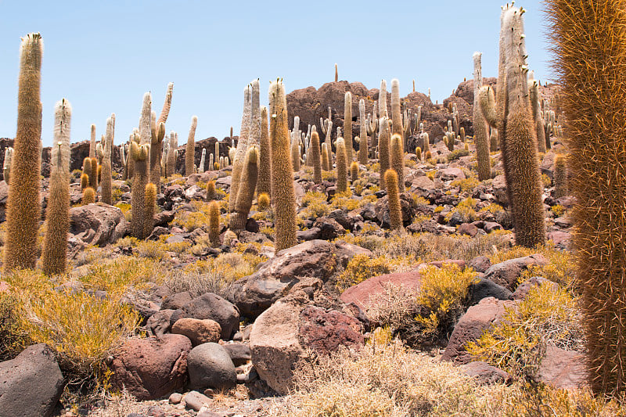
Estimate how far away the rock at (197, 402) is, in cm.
427.0
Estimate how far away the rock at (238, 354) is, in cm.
512.1
